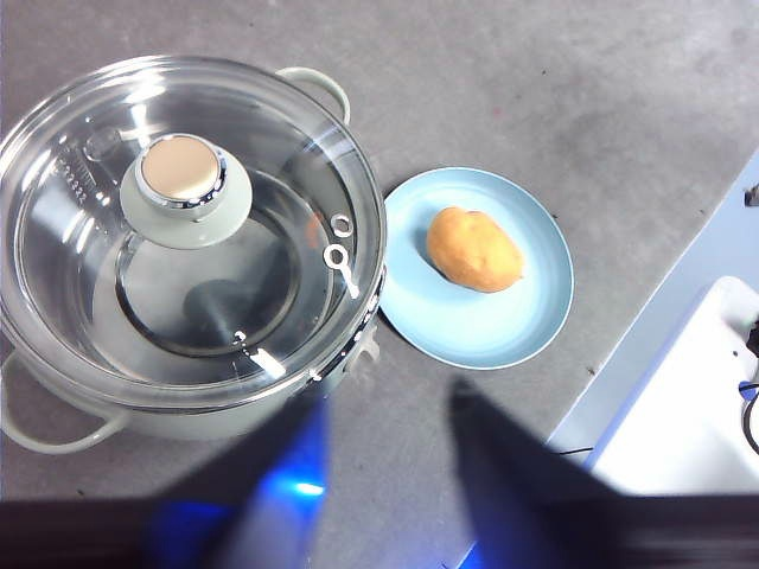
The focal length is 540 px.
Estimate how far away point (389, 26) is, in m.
0.61
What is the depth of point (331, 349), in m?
0.34
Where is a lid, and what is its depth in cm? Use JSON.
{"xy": [193, 216], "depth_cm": 29.4}
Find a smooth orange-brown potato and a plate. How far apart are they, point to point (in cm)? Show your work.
Smooth orange-brown potato: pixel (472, 251), depth ≈ 46.1 cm
Plate: pixel (470, 328), depth ≈ 49.1 cm
Difference across the image ≈ 6.9 cm
Depth difference = 49.1 - 46.1 = 3.0 cm
Distance = √(difference across the image² + depth difference²) = √(6.9² + 3.0²) = 7.5 cm
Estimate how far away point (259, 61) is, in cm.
55.5
